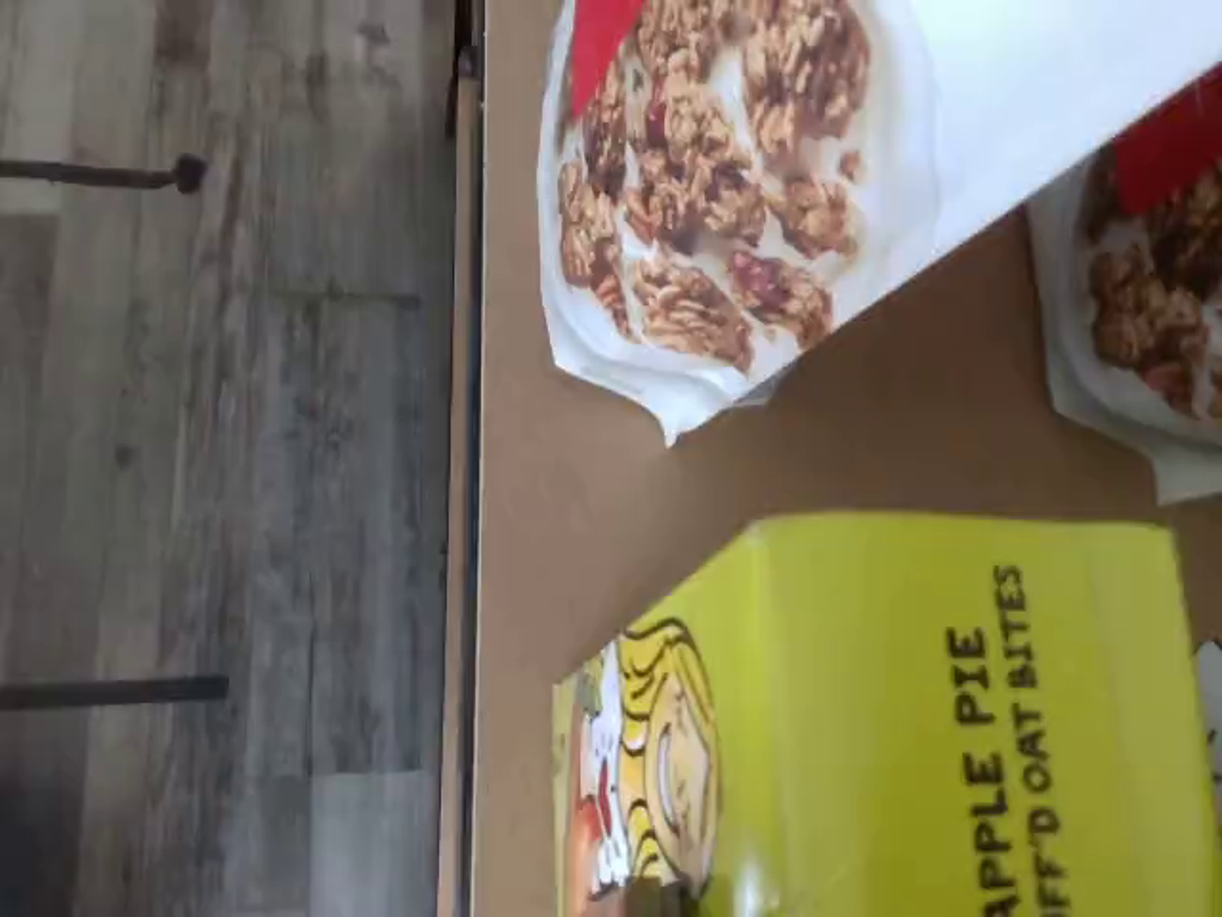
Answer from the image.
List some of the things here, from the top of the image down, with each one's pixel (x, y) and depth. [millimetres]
1. white granola bag: [743, 180]; 194 mm
2. white granola bag: [1133, 304]; 269 mm
3. yellow snack box: [837, 715]; 113 mm

